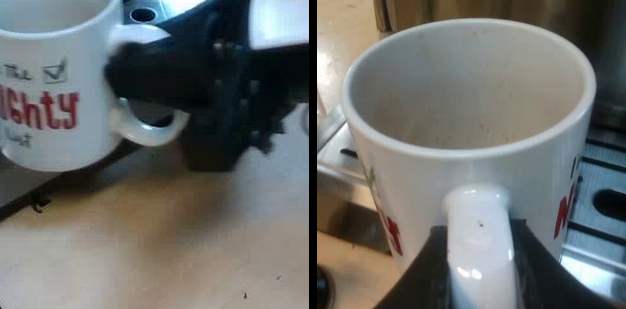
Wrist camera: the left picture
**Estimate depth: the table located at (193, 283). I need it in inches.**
Roughly 17.5 inches from the viewpoint.

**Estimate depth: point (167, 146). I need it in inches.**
Roughly 20.9 inches from the viewpoint.

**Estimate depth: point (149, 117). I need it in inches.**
Roughly 16.1 inches from the viewpoint.

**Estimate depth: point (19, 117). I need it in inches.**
Roughly 15.1 inches from the viewpoint.

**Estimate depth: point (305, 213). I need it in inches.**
Roughly 19.4 inches from the viewpoint.

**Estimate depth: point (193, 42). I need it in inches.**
Roughly 13.1 inches from the viewpoint.

